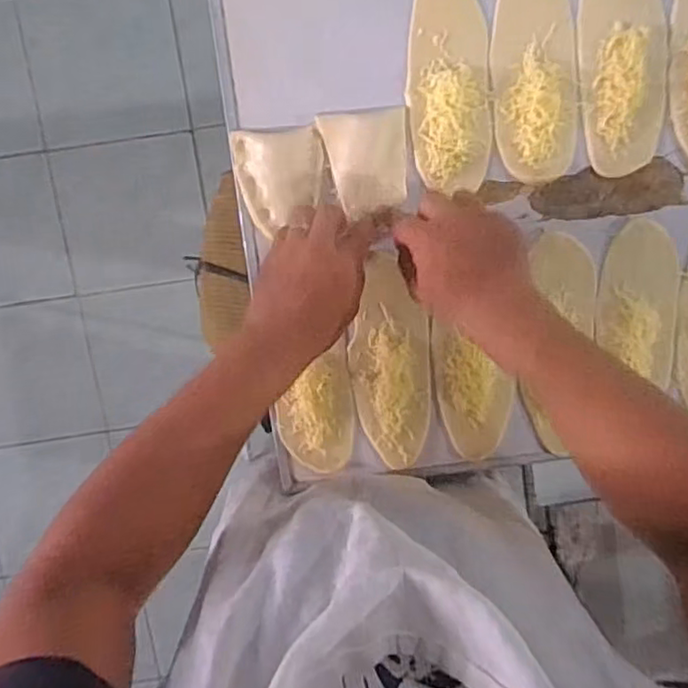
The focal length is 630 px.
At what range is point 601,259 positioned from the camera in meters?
0.568

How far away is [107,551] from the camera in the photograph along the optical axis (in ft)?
1.316

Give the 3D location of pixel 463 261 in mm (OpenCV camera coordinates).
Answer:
(90, -62, 473)

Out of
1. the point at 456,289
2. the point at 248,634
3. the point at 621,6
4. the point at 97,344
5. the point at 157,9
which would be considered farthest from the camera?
the point at 97,344

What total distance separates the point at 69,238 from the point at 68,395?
350mm

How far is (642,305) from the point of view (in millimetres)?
568

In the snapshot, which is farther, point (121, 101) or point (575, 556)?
point (575, 556)

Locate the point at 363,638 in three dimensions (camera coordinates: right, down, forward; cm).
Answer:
(0.8, 13.1, 28.0)

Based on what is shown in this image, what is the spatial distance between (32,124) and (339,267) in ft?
3.593

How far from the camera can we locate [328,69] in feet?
1.795

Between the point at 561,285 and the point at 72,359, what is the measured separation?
44.92 inches

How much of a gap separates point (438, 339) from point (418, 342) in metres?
0.018

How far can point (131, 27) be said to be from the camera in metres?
1.222

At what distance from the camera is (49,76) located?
1.262 metres

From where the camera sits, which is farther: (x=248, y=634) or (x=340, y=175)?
(x=340, y=175)

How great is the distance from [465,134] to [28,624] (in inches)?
19.04

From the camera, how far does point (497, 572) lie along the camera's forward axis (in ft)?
1.311

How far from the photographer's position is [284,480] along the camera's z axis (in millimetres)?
596

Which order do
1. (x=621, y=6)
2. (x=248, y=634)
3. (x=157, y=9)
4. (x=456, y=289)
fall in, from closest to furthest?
(x=248, y=634) → (x=456, y=289) → (x=621, y=6) → (x=157, y=9)

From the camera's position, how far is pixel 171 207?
130.5 centimetres

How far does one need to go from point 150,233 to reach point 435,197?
0.950m

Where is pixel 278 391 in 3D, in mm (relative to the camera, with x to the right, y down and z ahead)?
(-50, 36, 482)

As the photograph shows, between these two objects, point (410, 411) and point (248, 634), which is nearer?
point (248, 634)
